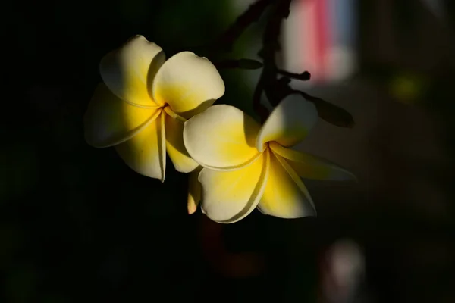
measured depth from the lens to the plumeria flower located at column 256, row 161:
35.6 centimetres
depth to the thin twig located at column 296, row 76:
36.9 centimetres
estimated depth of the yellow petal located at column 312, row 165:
34.2 centimetres
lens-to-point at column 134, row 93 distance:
35.2 centimetres
